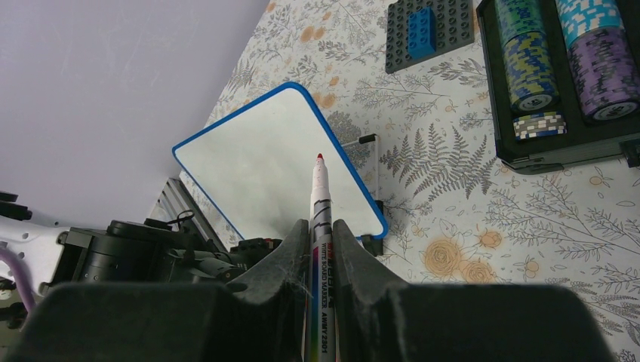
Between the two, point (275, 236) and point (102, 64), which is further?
point (102, 64)

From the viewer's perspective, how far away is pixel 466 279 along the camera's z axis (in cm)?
34.7

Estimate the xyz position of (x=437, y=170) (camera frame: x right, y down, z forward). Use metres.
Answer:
(0.141, -0.017, 0.404)

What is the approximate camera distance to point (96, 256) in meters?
0.291

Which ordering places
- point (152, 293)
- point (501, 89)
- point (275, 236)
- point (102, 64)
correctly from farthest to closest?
1. point (102, 64)
2. point (275, 236)
3. point (501, 89)
4. point (152, 293)

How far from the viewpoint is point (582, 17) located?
11.09 inches

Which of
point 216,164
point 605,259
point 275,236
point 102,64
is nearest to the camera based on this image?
point 605,259

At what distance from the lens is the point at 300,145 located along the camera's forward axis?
1.251ft

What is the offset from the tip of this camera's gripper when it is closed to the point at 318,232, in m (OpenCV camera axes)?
(-0.001, 0.001, -0.017)

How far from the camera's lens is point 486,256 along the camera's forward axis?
340 mm

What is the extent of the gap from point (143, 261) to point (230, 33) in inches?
29.14

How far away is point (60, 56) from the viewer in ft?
2.250

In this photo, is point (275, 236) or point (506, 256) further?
point (275, 236)

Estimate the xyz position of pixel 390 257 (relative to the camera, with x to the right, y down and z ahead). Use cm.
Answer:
(8.5, 9.2, 41.3)

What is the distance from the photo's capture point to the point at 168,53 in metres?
0.804

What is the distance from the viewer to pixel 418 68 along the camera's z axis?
46.7cm

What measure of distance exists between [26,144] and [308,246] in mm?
881

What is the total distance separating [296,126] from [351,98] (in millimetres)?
203

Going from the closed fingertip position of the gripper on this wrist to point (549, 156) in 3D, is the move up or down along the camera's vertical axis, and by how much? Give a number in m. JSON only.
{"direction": "up", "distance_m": 0.043}

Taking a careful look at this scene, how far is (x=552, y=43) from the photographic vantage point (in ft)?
1.006

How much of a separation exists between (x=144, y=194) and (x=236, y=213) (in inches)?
21.60

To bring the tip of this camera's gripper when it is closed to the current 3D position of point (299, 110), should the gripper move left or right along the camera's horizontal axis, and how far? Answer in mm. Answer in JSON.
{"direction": "left", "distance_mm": 25}

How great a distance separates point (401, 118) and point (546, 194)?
20.8 cm

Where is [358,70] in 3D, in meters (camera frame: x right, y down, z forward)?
(0.059, -0.193, 0.550)

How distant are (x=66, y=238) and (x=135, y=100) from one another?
2.021 ft

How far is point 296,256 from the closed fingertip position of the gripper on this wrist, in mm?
51

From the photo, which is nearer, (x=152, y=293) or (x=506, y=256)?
(x=152, y=293)
